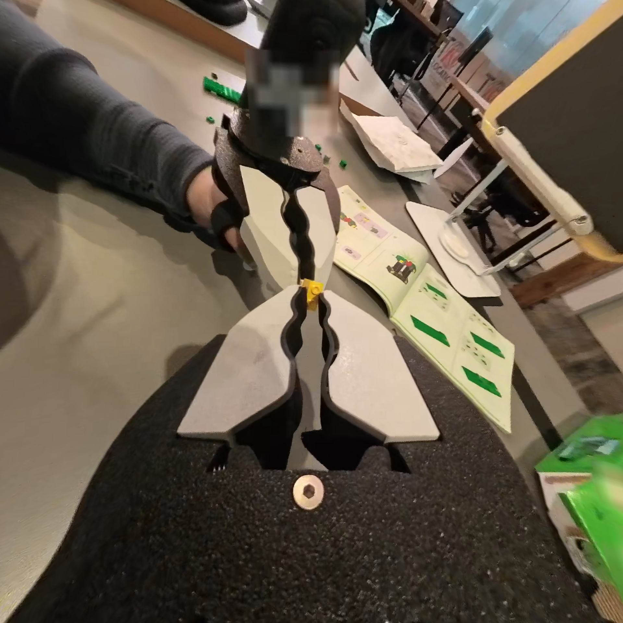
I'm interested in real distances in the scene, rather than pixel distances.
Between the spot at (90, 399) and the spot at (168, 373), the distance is 4.3cm.
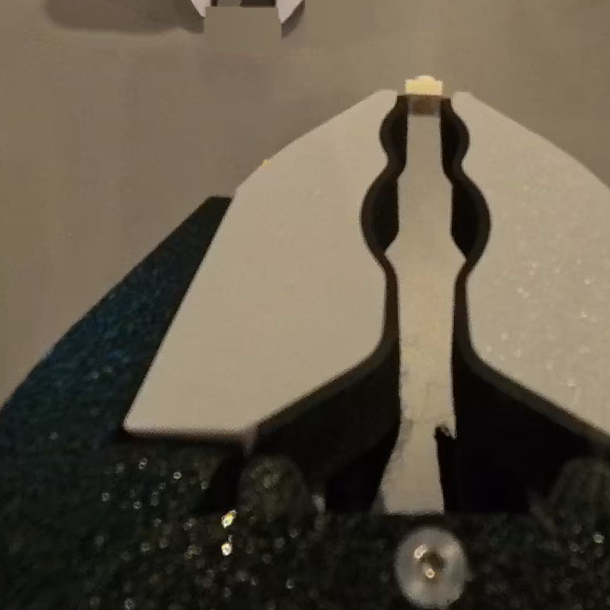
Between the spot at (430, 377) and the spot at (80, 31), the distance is 17.8cm.
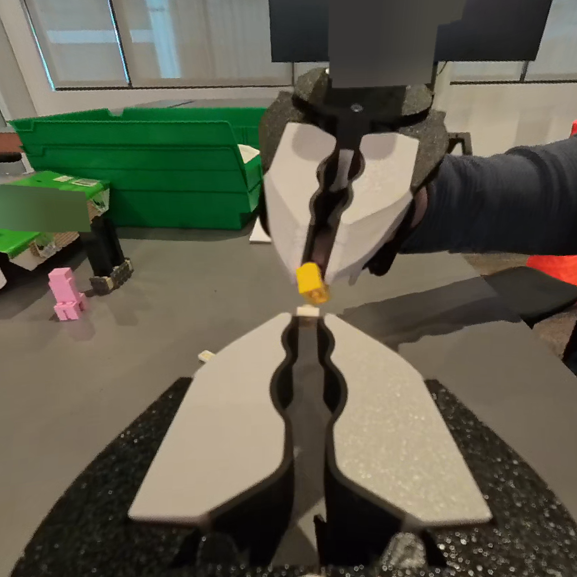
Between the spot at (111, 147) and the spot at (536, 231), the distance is 47.1cm.
